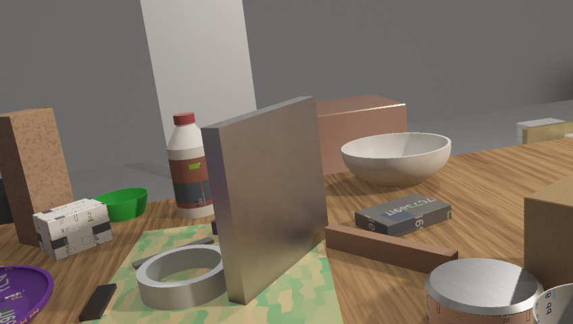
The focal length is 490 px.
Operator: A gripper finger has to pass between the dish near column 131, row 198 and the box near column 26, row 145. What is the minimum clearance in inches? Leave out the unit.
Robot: 1.2
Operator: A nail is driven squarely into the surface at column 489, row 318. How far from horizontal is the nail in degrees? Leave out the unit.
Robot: 2
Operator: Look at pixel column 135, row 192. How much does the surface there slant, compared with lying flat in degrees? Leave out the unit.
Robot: 74
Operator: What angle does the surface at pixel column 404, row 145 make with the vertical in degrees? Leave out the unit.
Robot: 20
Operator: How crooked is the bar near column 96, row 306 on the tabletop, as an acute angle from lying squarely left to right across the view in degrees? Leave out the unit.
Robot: 85
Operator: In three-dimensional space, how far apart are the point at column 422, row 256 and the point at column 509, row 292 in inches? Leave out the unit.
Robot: 4.5
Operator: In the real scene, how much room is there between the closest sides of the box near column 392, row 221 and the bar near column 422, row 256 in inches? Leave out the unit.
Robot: 1.3
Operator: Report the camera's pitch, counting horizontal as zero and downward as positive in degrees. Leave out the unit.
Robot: 14
